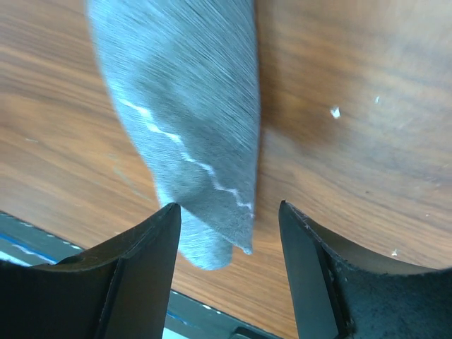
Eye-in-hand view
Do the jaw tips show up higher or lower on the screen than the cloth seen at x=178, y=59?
lower
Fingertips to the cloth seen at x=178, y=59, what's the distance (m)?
0.077
